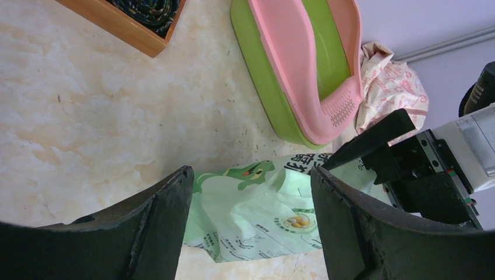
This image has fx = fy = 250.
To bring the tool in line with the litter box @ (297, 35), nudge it right.
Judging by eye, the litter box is 39.1 cm from the camera.
